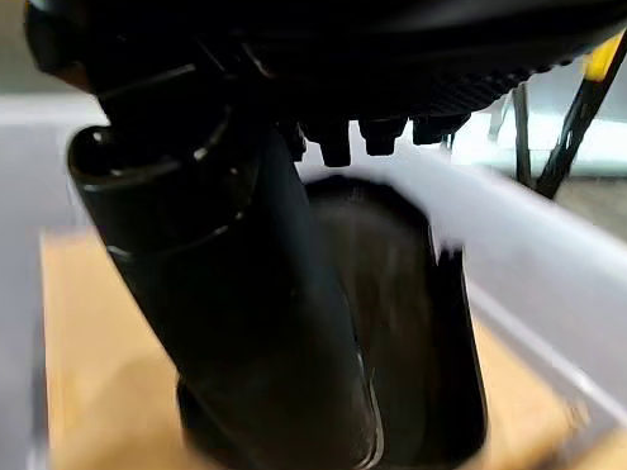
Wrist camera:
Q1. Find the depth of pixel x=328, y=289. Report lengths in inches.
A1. Roughly 2.8 inches.

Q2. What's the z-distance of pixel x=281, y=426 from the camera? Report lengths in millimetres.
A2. About 76 millimetres.

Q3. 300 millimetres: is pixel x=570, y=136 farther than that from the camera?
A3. Yes.

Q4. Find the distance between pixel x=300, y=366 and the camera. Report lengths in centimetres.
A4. Depth: 7.0 centimetres.

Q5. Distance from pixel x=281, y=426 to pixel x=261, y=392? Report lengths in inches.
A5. About 0.4 inches apart.

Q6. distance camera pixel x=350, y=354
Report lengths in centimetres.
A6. 7.8 centimetres.

